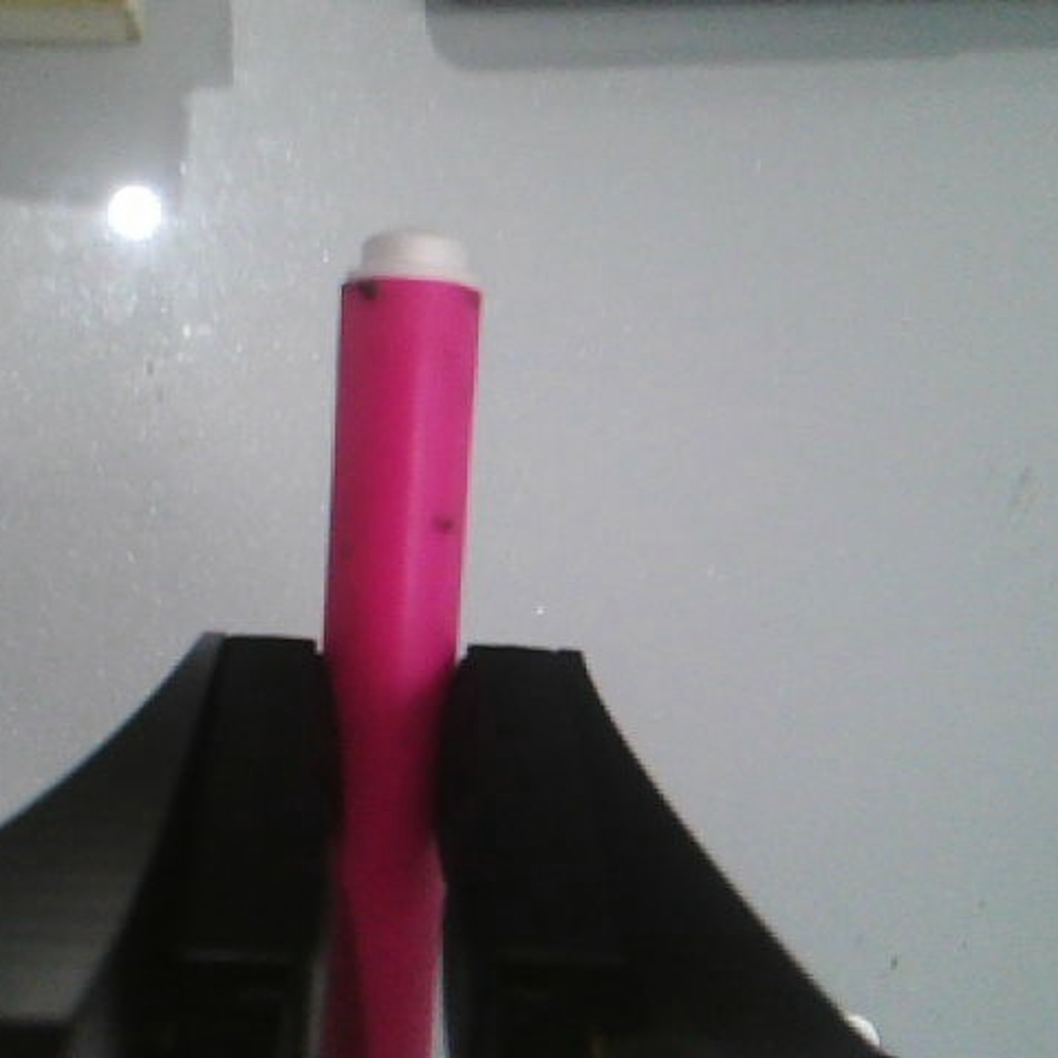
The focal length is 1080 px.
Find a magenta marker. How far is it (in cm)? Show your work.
Pixel: (406, 369)
Edges: (324, 642), (456, 649)
Apparent size = sqrt((456 - 324)^2 + (649 - 642)^2) = 132 px
Physical size ≈ 1.4 cm
Depth = focal length * physical size / apparent size = 1080 * 1.4 / 132 = 11.5 cm
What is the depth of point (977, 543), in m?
0.230
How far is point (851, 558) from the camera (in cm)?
22.7
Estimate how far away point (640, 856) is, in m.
0.083
